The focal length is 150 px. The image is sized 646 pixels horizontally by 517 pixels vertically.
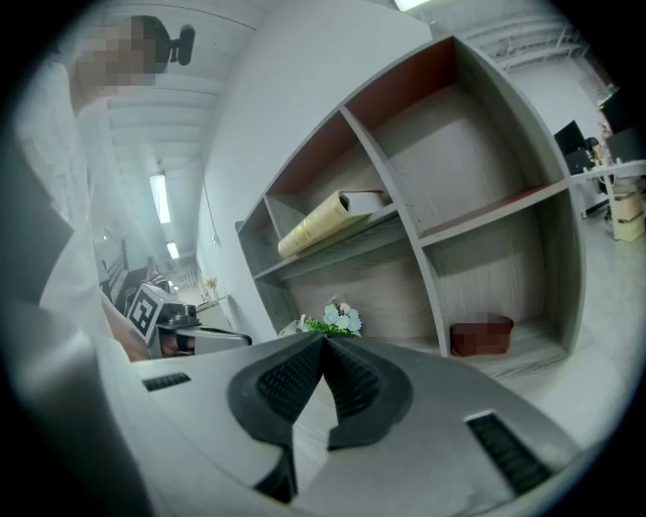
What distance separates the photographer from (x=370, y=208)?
245 mm

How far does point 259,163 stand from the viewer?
0.65 metres

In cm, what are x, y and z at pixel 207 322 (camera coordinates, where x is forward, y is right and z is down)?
(113.0, -106.0, 61.2)

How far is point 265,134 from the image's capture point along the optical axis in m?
0.57

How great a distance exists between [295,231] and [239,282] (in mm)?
1200

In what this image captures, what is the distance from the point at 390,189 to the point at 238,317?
2.05m

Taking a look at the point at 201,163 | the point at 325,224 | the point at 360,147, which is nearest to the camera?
the point at 325,224

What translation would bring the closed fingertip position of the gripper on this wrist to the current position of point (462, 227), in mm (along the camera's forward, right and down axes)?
(52, 191, -90)

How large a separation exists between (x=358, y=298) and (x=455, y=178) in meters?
0.40

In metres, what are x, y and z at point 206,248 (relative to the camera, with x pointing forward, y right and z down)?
(2.045, -1.833, -0.108)

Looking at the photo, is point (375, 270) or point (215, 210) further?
point (215, 210)

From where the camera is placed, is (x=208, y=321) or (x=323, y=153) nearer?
(x=323, y=153)

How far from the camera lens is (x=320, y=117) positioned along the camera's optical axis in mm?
385

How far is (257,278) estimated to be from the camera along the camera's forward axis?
607 mm

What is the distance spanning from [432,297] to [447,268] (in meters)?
0.14

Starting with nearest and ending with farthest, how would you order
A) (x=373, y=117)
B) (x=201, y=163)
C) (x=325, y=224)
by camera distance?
(x=325, y=224)
(x=373, y=117)
(x=201, y=163)

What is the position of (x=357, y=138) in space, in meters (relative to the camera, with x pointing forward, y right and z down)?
(0.320, 0.086, -0.291)

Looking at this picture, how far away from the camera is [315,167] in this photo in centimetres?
38.9

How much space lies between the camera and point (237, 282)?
4.205 feet

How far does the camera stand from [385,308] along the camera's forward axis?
0.41 meters

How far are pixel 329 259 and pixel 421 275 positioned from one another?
10.48 inches

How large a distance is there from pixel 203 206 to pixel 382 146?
2.22 metres

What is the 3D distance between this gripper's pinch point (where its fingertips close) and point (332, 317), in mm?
285

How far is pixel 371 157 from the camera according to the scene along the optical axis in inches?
8.32

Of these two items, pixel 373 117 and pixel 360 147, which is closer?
pixel 373 117

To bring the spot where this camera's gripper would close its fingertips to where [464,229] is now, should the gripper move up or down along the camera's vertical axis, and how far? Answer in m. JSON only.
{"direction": "up", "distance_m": 0.087}

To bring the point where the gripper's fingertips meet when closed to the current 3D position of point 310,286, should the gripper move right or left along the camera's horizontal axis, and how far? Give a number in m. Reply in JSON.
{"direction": "left", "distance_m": 0.044}
